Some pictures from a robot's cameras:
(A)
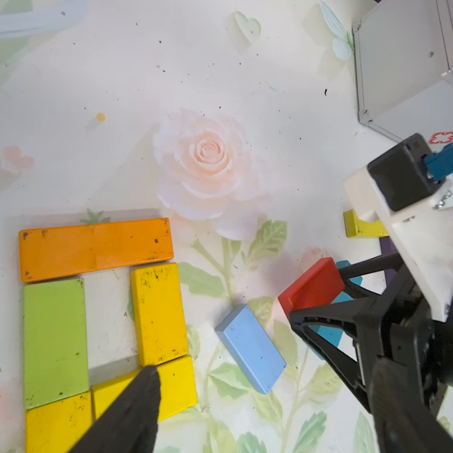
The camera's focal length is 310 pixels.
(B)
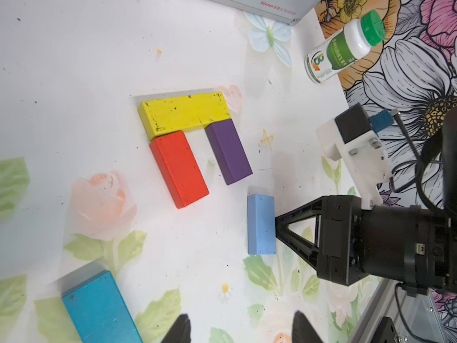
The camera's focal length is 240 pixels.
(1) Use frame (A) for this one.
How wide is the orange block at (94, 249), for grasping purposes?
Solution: 2.8 centimetres
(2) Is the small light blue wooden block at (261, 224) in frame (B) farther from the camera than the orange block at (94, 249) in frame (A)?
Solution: Yes
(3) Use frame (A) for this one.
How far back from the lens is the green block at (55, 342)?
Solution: 17.6 centimetres
